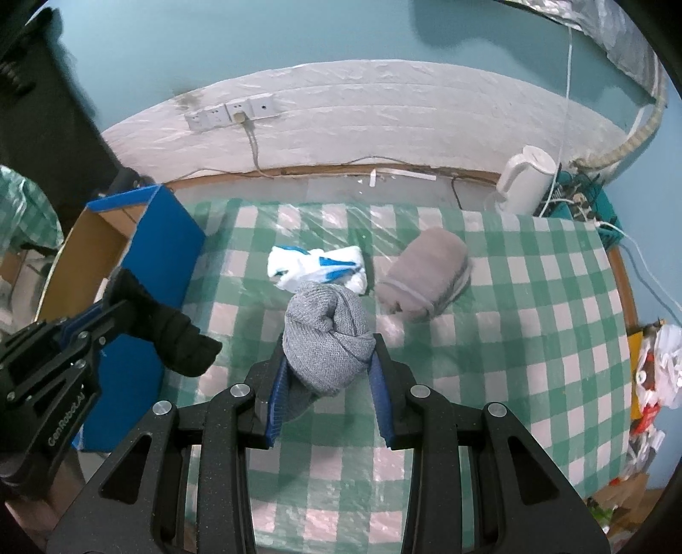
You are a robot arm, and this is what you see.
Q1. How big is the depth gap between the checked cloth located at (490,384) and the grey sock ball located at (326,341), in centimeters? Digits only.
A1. 13.4

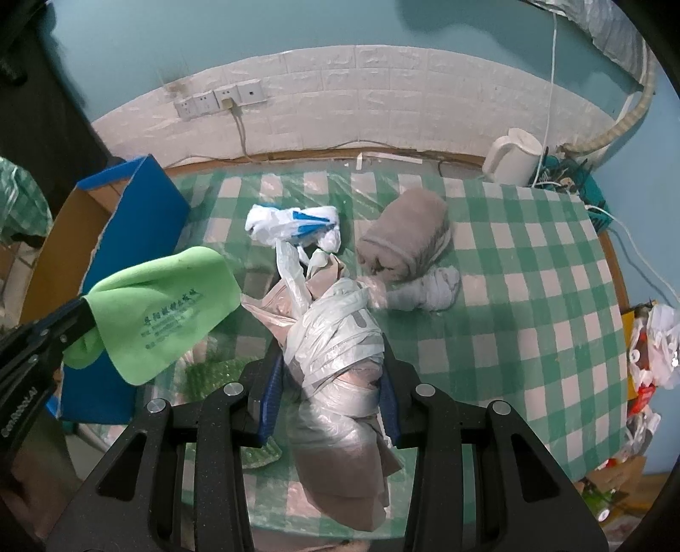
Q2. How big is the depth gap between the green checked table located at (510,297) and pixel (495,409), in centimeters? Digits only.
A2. 18.9

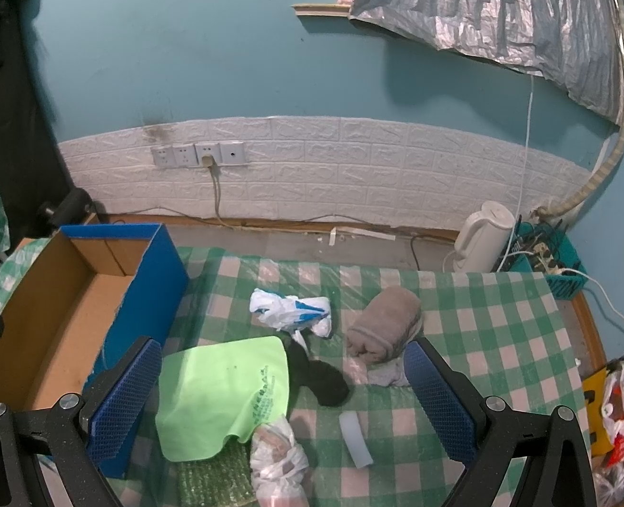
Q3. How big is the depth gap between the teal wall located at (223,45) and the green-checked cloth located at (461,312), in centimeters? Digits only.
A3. 22.1

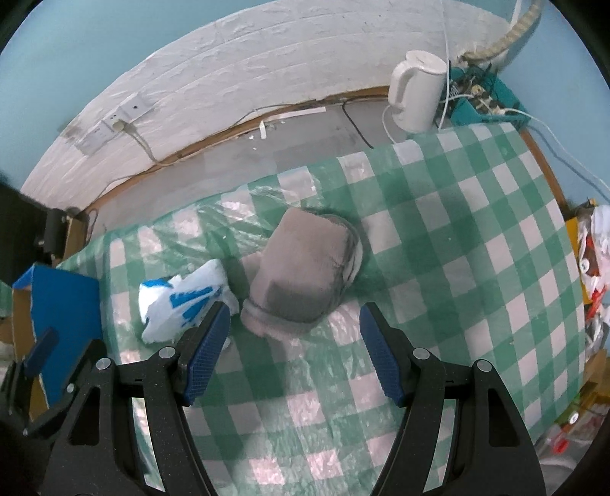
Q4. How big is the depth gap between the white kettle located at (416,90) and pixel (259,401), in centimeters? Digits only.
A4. 28.3

